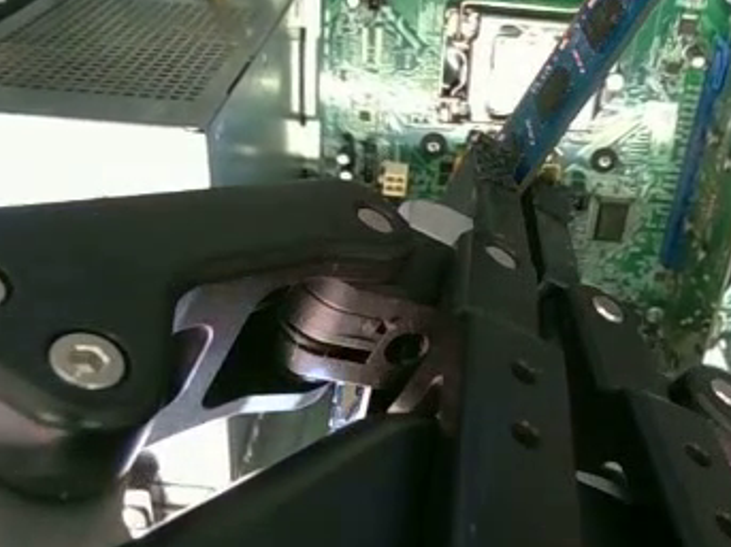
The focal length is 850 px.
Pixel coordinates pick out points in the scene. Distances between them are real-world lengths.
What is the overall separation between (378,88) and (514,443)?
11.31 inches

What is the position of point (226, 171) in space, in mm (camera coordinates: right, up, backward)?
(-39, 29, -246)

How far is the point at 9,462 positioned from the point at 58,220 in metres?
0.027

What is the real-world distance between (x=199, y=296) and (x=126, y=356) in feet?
0.053

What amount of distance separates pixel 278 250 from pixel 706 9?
28.1cm

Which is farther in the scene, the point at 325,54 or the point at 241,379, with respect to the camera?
the point at 325,54

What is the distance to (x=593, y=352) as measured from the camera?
11.0cm

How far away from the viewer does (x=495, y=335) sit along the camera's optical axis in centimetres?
9.9

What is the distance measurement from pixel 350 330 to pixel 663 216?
0.963 ft

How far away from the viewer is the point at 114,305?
0.268 feet

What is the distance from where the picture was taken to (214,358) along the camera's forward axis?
0.102m

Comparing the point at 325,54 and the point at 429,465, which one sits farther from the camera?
the point at 325,54

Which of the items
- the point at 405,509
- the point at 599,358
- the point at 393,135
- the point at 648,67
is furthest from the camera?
the point at 393,135

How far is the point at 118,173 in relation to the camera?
22.6cm

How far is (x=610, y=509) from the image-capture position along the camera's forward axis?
0.089m

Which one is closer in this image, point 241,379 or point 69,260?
point 69,260

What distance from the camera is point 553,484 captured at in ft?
0.259

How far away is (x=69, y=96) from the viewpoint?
232mm

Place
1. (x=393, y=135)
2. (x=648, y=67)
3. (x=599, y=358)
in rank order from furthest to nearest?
1. (x=393, y=135)
2. (x=648, y=67)
3. (x=599, y=358)

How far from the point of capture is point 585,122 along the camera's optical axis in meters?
0.351

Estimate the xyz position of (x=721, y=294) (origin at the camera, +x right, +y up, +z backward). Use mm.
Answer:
(134, -8, -308)

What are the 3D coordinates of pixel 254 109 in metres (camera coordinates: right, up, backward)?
(-0.035, 0.053, -0.278)

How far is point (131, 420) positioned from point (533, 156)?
110 millimetres
